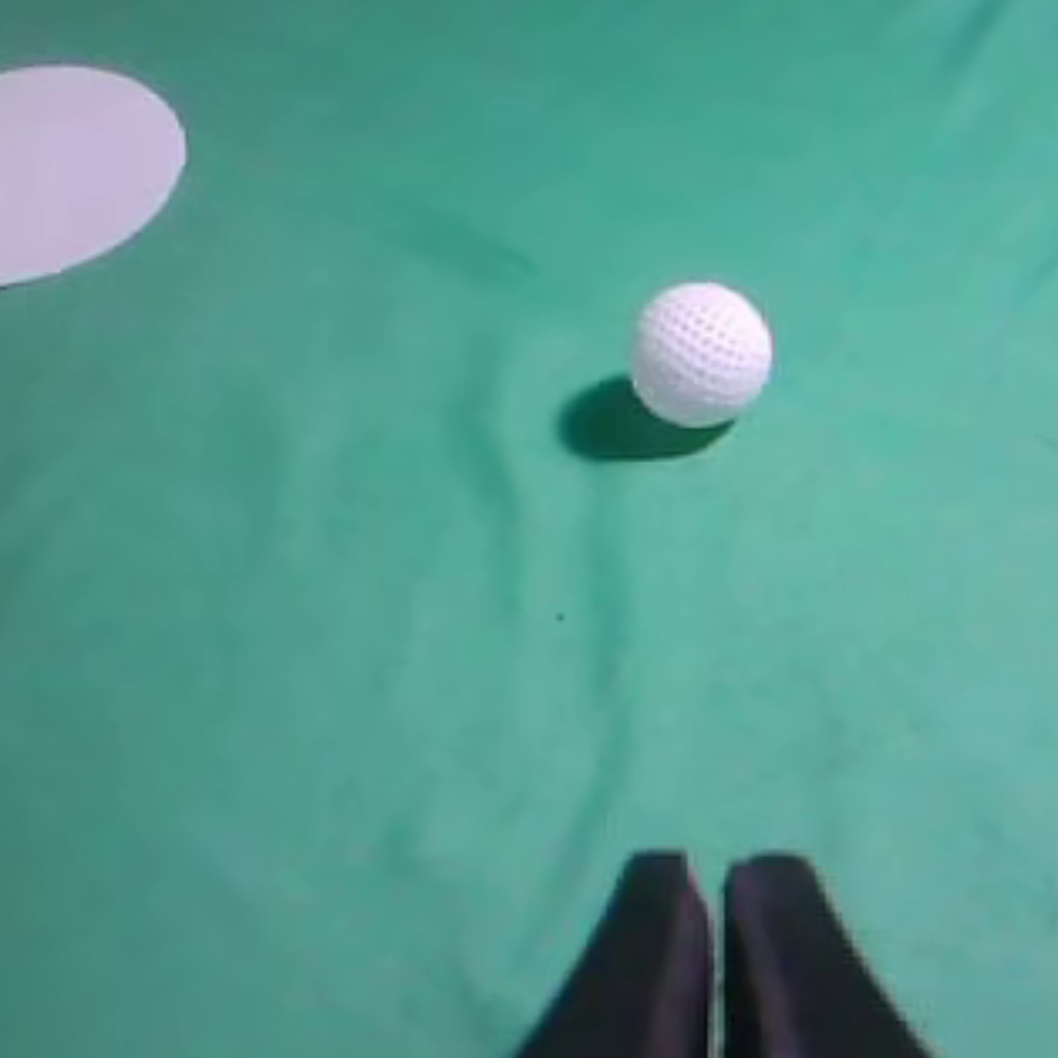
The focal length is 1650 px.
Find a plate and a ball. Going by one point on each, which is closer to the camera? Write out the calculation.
Plate: pixel (18, 176), depth ≈ 61.8 cm
Ball: pixel (702, 355), depth ≈ 45.4 cm
Compare the depths: 45.4 < 61.8
Closer: ball
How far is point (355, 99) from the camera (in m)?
0.643
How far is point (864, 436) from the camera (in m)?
0.468
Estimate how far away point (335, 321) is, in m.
0.544
